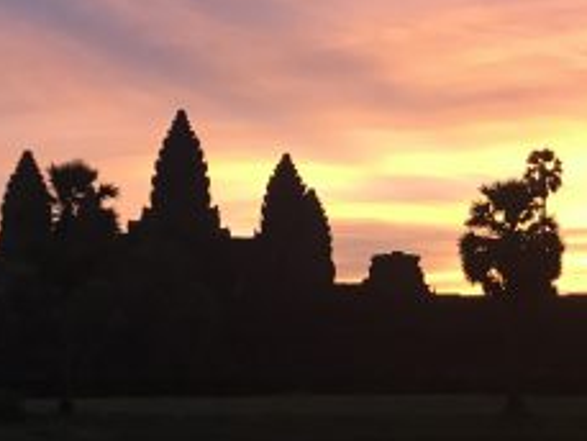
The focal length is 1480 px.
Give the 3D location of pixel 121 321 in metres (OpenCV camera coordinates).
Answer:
(-7.28, 4.34, 64.07)

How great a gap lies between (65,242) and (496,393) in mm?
23320

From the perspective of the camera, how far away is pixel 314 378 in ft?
255

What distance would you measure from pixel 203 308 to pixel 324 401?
1174cm

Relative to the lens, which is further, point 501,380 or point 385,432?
point 501,380

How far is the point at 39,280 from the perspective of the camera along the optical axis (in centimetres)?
6275

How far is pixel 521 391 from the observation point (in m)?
65.4

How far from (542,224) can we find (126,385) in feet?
72.7

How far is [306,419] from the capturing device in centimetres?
5665

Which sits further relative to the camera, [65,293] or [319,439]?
[65,293]

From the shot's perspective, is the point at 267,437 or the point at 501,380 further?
the point at 501,380

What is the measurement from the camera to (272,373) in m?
79.8

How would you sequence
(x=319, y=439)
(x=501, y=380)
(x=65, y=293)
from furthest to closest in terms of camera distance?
(x=501, y=380) > (x=65, y=293) > (x=319, y=439)

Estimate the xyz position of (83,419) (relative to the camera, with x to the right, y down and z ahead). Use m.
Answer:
(-7.71, 7.35, 55.42)

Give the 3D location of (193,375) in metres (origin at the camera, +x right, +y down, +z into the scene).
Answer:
(-5.03, 7.88, 75.65)

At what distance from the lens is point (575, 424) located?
2223 inches

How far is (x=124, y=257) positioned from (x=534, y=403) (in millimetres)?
20105

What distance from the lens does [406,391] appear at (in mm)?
75780

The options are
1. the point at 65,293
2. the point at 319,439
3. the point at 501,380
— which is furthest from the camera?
the point at 501,380

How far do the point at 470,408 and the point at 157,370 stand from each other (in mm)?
21010

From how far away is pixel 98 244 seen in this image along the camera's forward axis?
6489cm

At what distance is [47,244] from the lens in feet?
209

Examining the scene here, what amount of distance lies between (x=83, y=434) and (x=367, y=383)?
26990 mm
